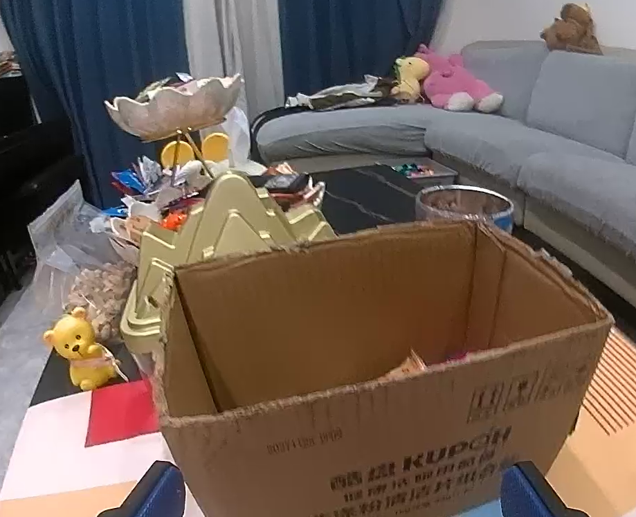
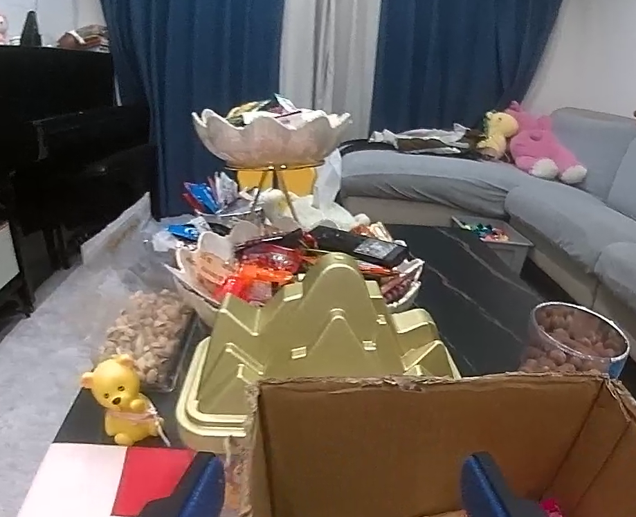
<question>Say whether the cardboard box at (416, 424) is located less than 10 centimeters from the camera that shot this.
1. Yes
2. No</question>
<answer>2.</answer>
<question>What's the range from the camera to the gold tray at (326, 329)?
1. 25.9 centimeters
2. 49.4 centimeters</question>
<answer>1.</answer>
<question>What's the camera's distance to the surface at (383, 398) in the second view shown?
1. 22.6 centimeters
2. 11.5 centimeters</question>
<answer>1.</answer>
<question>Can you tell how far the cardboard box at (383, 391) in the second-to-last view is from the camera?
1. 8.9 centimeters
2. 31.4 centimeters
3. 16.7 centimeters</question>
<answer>3.</answer>
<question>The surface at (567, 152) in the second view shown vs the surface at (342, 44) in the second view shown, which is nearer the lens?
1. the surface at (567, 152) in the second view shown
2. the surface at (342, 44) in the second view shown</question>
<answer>1.</answer>
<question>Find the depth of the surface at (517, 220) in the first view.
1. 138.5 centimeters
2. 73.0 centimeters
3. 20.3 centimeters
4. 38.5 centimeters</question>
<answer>1.</answer>
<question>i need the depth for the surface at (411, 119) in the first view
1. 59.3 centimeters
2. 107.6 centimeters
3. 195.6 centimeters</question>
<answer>3.</answer>
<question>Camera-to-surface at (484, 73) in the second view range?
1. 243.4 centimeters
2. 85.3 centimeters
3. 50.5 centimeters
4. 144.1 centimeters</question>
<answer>1.</answer>
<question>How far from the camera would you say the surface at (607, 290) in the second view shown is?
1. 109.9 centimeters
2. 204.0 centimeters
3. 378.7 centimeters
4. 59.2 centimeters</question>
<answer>1.</answer>
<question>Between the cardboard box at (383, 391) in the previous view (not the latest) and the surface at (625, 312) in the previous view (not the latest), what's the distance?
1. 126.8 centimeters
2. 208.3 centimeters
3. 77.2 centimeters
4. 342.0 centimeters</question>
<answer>1.</answer>
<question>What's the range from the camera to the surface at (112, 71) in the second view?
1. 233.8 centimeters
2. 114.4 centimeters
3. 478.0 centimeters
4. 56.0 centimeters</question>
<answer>1.</answer>
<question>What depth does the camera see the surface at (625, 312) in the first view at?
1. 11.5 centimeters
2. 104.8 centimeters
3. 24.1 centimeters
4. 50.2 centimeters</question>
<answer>2.</answer>
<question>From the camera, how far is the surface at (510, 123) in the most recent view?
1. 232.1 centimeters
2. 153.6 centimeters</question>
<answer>1.</answer>
